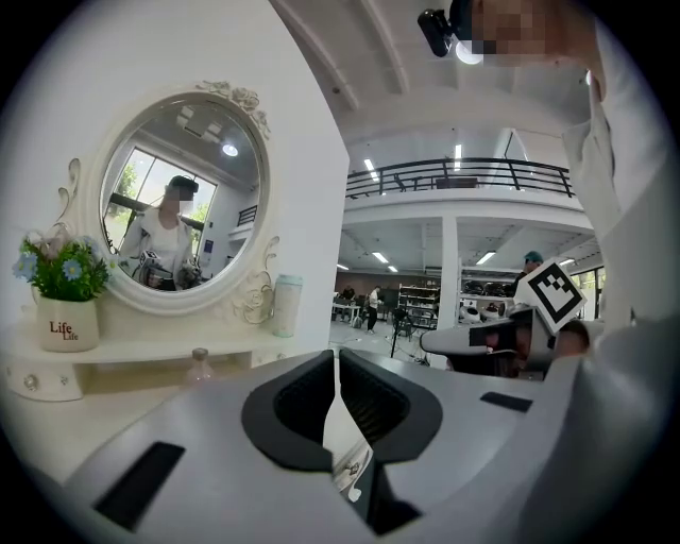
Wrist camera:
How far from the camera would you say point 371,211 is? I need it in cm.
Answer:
About 284.8 cm
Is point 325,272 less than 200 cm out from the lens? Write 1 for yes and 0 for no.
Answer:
1
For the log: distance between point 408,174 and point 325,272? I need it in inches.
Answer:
About 125.9 in
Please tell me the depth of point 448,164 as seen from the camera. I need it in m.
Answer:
About 2.440 m
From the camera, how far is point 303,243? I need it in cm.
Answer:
About 68.5 cm
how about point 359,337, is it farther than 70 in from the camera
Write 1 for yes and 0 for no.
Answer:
1
